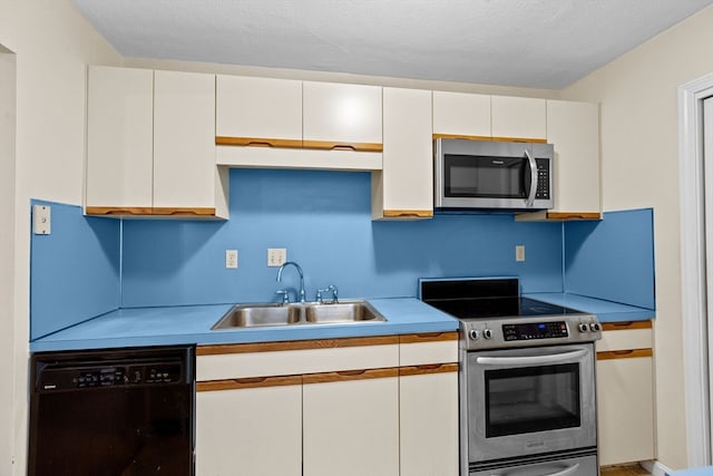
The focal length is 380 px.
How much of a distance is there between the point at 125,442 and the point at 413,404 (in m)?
1.29

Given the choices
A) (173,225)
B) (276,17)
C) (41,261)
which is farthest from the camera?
(173,225)

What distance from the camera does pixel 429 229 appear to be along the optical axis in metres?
2.59

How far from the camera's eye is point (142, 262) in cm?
225

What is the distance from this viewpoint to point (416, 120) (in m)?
2.19

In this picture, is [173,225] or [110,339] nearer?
[110,339]

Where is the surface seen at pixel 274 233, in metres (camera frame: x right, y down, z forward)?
(-0.52, -0.03, 2.38)

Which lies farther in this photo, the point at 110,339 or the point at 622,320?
the point at 622,320

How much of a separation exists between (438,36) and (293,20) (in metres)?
0.76

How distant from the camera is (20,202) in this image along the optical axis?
1.43 meters

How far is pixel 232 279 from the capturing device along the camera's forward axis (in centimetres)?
234

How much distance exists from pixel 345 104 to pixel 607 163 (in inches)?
66.3

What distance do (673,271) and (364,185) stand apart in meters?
1.75

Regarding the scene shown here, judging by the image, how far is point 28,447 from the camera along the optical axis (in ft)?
4.92

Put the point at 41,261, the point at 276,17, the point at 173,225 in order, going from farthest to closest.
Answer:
the point at 173,225
the point at 276,17
the point at 41,261

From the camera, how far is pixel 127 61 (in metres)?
2.26

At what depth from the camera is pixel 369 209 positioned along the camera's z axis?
2.49 m

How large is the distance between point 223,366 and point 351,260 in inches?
41.6

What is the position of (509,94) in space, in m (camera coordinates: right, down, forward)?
(1.10, -1.03, 2.72)

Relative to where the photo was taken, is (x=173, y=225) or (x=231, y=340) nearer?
(x=231, y=340)

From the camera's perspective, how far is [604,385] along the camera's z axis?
205 cm

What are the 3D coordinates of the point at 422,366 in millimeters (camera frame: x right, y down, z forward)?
(327, 633, 1866)

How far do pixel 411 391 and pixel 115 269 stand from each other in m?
1.78
